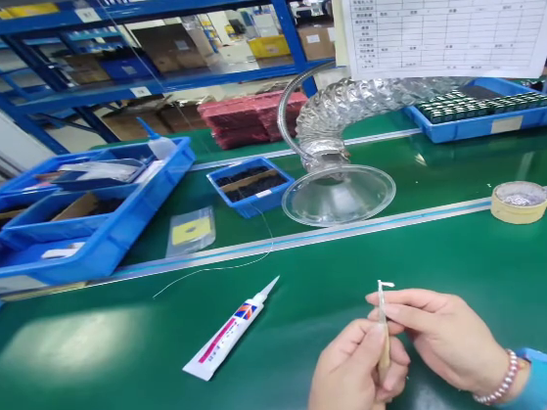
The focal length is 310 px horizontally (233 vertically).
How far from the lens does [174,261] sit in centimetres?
60.0

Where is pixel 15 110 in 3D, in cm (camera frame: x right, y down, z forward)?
(-170.1, -88.1, 287.3)

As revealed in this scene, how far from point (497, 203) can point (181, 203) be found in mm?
667

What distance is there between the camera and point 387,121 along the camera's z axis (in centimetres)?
103.1

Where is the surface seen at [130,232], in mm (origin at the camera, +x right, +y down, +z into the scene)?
(-241, 66, 675)

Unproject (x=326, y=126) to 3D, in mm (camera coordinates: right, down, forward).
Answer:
(92, -179, 524)

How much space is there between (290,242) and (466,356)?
369 mm

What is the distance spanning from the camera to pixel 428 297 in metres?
0.239

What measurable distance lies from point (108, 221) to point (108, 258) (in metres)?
0.080

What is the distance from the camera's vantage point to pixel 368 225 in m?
0.510

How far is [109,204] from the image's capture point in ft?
2.680

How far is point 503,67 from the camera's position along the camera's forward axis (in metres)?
0.263

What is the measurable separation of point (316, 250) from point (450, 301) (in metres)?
0.283

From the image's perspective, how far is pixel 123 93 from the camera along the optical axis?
252.9 centimetres

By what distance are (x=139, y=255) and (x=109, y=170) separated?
30.7cm

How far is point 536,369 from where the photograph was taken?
179 millimetres

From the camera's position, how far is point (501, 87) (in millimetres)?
814

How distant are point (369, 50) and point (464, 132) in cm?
48.6
